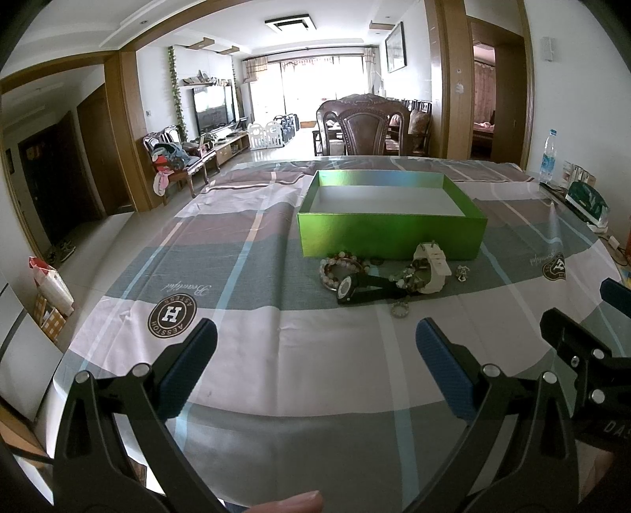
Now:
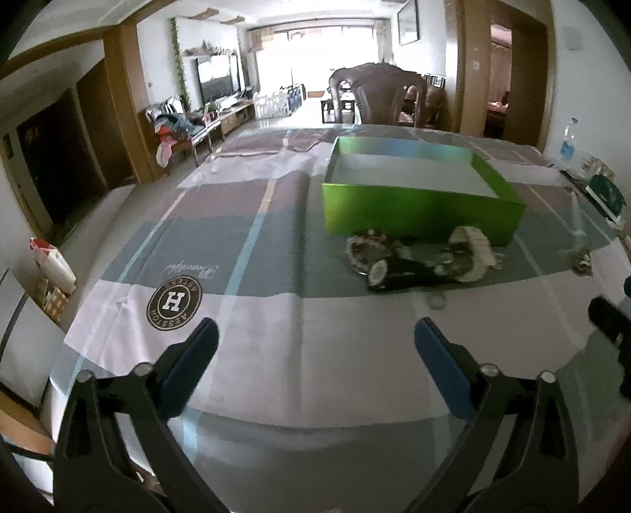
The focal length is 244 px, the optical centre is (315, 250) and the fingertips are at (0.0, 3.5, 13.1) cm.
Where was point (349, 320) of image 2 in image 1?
[321, 328]
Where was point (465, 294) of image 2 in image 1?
[427, 304]
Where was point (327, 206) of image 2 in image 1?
[304, 234]
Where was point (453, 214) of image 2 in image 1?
[421, 233]
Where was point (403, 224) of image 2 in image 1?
[373, 246]
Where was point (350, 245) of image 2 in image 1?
[323, 266]
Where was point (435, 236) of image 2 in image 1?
[403, 254]
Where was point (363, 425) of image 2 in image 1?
[332, 415]
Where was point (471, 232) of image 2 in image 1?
[428, 248]
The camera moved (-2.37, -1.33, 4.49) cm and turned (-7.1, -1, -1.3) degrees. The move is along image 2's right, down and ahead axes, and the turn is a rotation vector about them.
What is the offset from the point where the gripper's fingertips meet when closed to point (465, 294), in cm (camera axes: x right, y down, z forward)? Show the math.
In image 1: (427, 304)
Lens distortion: too large to triangulate
Depth ≈ 23.2 cm
Right of the camera ≈ 16.8 cm
Down from the camera ≈ 5.0 cm
From the fingertips = (right, down, depth) - fingertips = (16.8, 5.0, 23.2) - (0.0, 3.5, 13.1) = (16.8, 1.5, 10.1) cm
Would closing now pinch that exact spot? no
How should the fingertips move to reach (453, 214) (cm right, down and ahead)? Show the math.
In image 1: (421, 233)
Lens distortion: too large to triangulate
Depth ≈ 26.1 cm
Right of the camera ≈ 16.9 cm
Down from the camera ≈ -4.4 cm
From the fingertips = (right, down, depth) - fingertips = (16.9, -4.4, 26.1) - (0.0, 3.5, 13.1) = (16.9, -7.9, 13.0) cm
Would closing now pinch that exact spot? no
